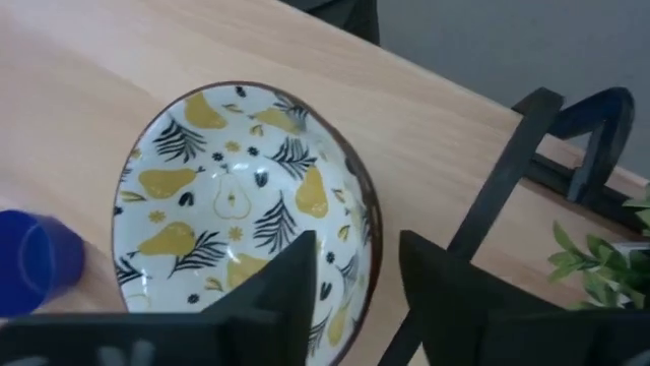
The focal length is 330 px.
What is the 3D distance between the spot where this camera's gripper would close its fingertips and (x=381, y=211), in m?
0.073

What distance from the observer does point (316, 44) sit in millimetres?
192

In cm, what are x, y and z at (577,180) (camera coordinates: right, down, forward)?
(21.6, -0.4, 28.0)

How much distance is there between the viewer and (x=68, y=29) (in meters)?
0.228

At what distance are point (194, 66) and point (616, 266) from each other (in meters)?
0.298

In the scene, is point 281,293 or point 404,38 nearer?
point 281,293

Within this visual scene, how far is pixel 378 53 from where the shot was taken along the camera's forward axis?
0.606ft

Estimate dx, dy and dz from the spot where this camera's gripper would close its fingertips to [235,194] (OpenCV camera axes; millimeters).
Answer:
(-53, -14, 44)

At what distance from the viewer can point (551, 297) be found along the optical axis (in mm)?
290

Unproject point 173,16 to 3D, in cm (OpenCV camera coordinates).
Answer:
(-9.9, -10.9, 21.2)

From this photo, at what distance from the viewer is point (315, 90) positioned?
0.189m

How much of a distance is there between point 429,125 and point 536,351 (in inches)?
5.68

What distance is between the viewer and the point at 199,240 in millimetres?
150

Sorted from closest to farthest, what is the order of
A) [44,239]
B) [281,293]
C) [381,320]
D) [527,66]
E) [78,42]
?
1. [281,293]
2. [381,320]
3. [78,42]
4. [44,239]
5. [527,66]

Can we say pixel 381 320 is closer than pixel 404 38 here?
Yes

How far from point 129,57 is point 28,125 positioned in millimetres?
90

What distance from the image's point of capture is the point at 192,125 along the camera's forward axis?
0.460ft

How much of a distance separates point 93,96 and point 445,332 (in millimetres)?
252

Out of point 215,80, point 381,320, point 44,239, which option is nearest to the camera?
point 381,320

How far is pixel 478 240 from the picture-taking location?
146mm

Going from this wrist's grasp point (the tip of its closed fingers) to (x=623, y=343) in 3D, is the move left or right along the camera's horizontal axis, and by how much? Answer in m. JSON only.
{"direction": "right", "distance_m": 0.022}

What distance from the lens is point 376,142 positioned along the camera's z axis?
0.593 ft

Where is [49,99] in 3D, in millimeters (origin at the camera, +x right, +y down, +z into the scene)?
(-193, -60, 227)

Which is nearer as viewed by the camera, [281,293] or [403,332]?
[281,293]

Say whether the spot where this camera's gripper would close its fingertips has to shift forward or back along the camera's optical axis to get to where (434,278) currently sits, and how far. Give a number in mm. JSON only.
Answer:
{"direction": "back", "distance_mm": 31}

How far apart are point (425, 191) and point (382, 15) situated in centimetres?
98.8
